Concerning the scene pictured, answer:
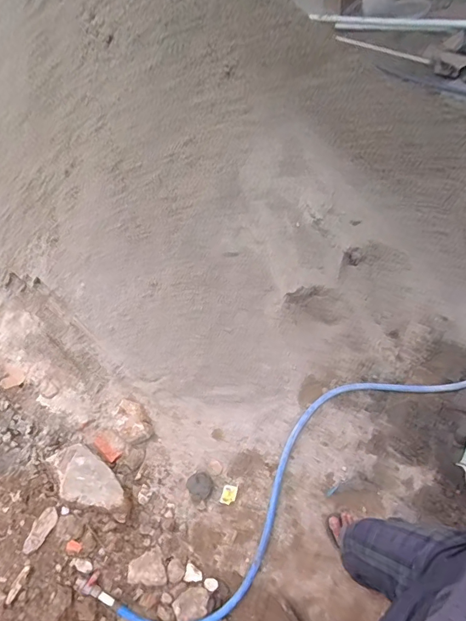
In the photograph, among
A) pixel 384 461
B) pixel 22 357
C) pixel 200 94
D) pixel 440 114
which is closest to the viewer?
pixel 384 461

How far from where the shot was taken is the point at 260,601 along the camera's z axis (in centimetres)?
120.5

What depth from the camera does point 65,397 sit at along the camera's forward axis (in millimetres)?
1608

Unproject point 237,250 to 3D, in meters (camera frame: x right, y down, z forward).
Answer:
(0.015, -0.200, 1.506)

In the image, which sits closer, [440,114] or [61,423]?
[61,423]

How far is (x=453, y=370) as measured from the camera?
4.985 feet

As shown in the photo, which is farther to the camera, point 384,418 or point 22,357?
point 22,357

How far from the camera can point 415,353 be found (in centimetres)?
157.5

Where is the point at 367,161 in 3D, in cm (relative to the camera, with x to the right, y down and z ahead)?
(53.0, -57.9, 176.1)

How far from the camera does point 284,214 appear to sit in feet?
4.906

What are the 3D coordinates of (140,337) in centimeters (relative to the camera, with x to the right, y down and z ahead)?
(-34.7, 10.5, 158.8)

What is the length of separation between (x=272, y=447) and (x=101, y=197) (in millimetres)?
1098

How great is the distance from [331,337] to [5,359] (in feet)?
4.334

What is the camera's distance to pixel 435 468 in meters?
1.337

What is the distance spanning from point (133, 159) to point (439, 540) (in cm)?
146.6

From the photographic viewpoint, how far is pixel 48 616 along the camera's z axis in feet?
3.717

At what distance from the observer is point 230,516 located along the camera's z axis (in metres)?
1.358

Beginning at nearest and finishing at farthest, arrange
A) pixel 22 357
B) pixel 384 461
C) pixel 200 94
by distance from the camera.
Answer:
pixel 384 461 < pixel 200 94 < pixel 22 357

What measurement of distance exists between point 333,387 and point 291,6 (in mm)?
1417

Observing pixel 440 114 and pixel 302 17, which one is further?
pixel 440 114

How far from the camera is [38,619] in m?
1.125

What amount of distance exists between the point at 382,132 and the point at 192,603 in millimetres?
1877

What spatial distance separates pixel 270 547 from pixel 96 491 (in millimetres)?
588
